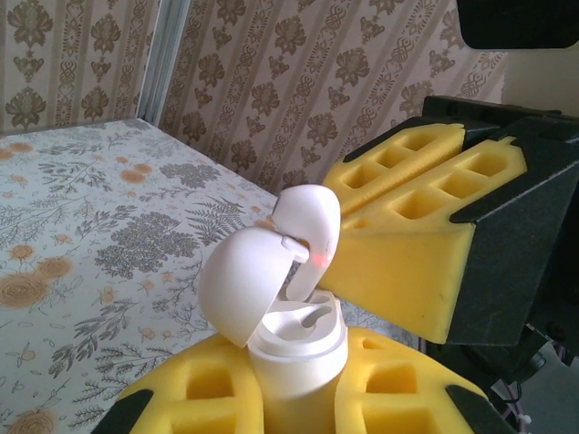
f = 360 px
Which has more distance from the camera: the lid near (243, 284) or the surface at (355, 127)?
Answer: The surface at (355, 127) sits farther back.
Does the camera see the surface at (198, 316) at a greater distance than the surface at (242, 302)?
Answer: Yes.
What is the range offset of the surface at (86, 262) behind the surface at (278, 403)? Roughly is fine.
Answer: My estimate is 34 cm.
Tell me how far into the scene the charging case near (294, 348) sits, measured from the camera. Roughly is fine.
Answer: Maybe 6 cm.
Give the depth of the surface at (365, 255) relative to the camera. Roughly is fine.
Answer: I'd estimate 9 cm.
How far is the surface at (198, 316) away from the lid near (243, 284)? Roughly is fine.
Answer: Close to 37 cm.
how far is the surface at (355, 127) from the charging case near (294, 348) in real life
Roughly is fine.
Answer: Looks like 70 cm.
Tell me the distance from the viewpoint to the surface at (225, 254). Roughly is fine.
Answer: I'd say 7 cm.
